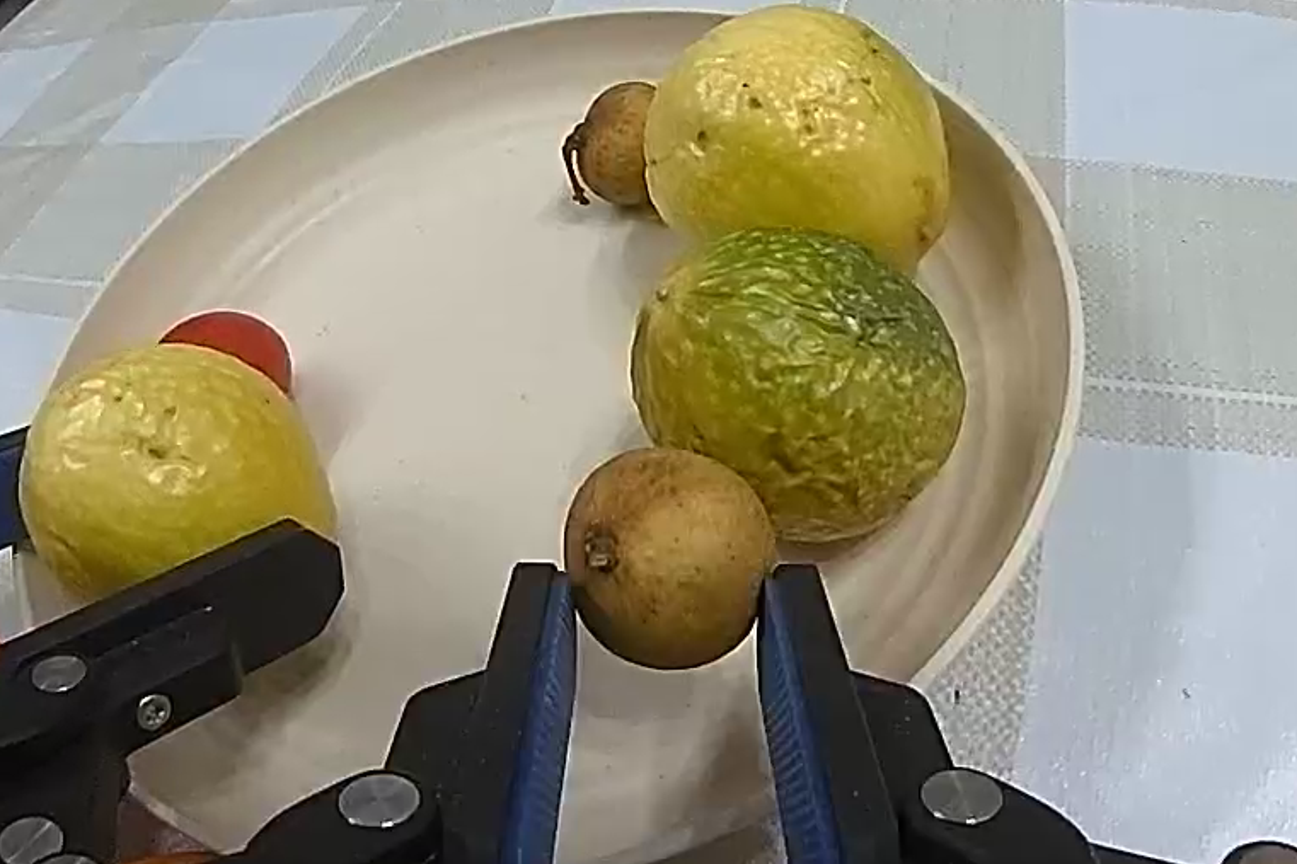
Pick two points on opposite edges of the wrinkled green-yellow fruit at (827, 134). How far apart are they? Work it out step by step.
Actual span ≈ 5.4 cm
Opposite edges: (649, 107), (946, 152)
Span in the image = √((946 - 649)² + (152 - 107)²) = 300 px
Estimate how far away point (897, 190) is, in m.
0.170
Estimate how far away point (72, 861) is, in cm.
6.6
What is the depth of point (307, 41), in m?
0.340
